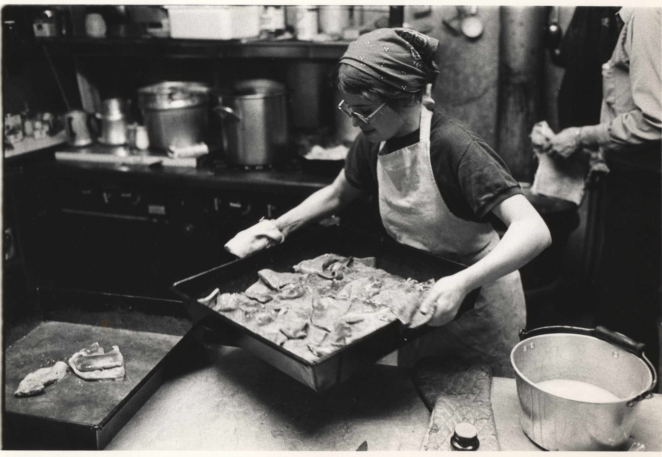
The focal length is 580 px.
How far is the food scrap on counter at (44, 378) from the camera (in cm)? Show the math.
Endpoints: (15, 395), (65, 363)
Actual span ≈ 18.7 cm
Span in the image = √((65 - 15)² + (395 - 363)²) = 59 px
Depth = focal length × actual span / span in the image = 580 × 18.7 / 59 = 183.8 cm
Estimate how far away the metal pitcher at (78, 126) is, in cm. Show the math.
Endpoints: (73, 110), (81, 146)
Actual span ≈ 26.6 cm
Span in the image = √((81 - 73)² + (146 - 110)²) = 37 px
Depth = focal length × actual span / span in the image = 580 × 26.6 / 37 = 417.0 cm
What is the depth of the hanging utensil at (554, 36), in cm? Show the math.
Endpoints: (552, 6), (554, 64)
Actual span ≈ 37.7 cm
Span in the image = √((554 - 552)² + (64 - 6)²) = 58 px
Depth = focal length × actual span / span in the image = 580 × 37.7 / 58 = 377.0 cm
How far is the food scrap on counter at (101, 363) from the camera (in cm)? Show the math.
Endpoints: (68, 361), (123, 361)
Actual span ≈ 18.0 cm
Span in the image = 123 - 68 = 55 px
Depth = focal length × actual span / span in the image = 580 × 18.0 / 55 = 189.8 cm
